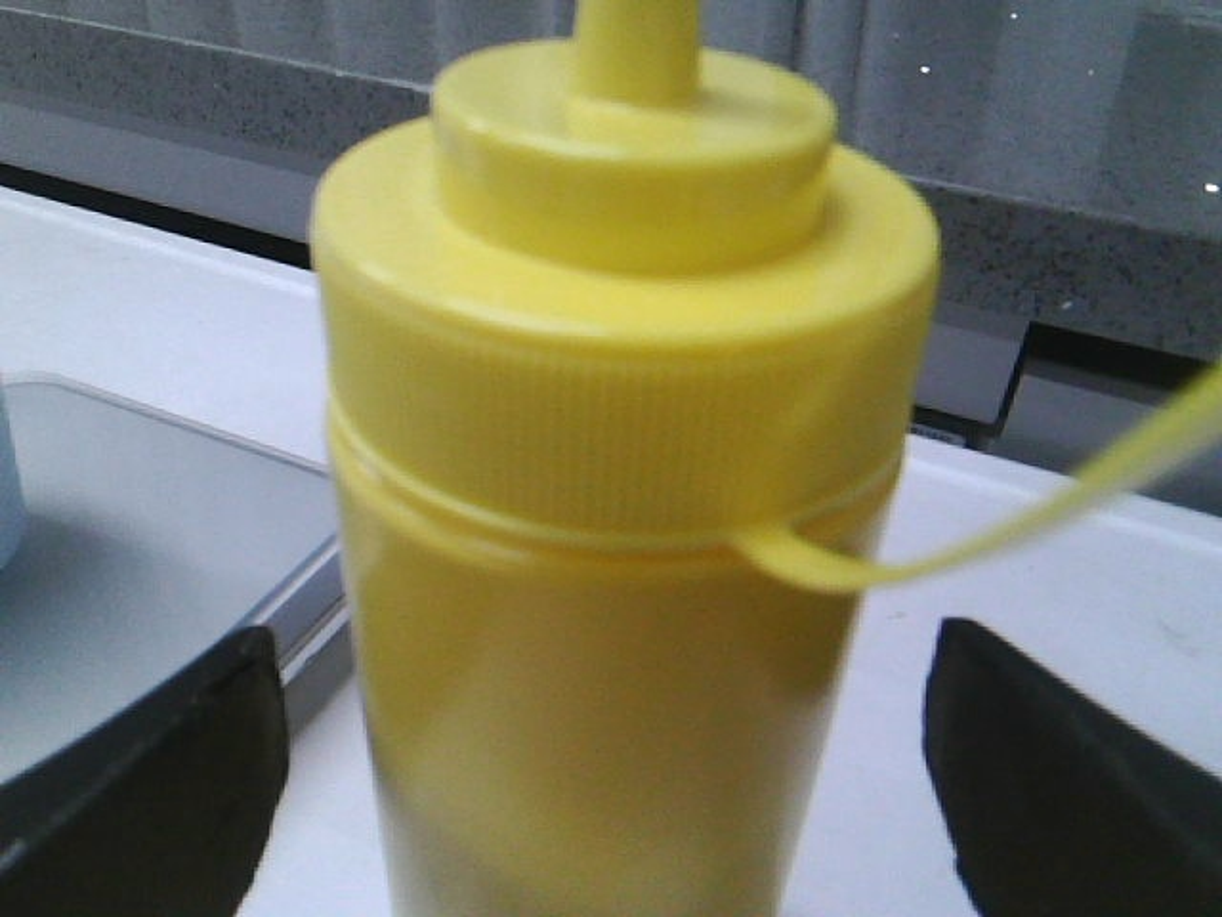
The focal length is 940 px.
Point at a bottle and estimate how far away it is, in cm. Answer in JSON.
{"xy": [613, 480], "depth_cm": 7.6}
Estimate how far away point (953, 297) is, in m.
0.33
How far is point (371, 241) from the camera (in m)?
0.08
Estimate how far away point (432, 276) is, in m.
0.08
